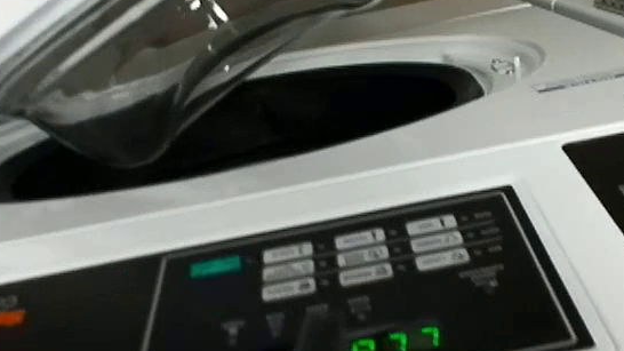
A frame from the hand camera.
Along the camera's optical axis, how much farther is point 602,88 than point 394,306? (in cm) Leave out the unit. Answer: 19.3
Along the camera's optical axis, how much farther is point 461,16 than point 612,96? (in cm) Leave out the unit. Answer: 47.6
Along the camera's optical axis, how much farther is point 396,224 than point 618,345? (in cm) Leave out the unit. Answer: 11.4
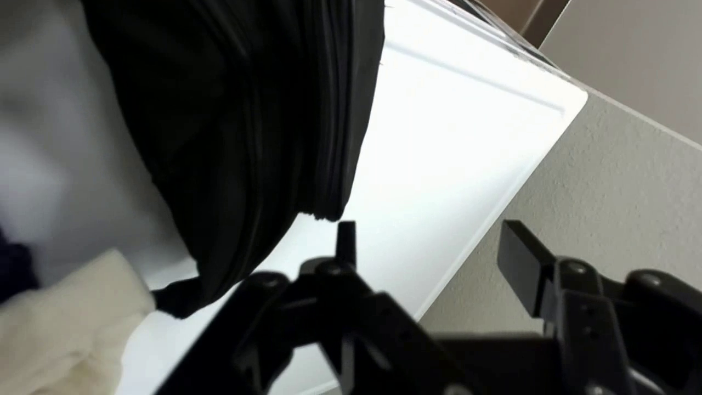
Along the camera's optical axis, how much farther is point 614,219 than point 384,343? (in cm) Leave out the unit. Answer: 52.4
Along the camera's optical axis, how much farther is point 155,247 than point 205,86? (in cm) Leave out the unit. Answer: 9.0
